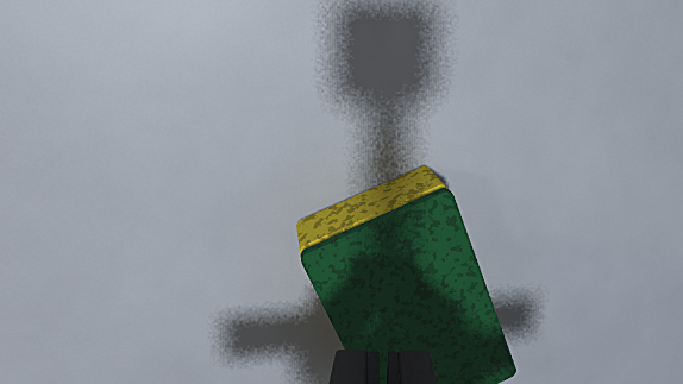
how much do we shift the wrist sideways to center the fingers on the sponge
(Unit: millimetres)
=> right 10
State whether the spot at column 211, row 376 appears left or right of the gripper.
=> left
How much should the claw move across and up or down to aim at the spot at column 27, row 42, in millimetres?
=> left 117 and up 53
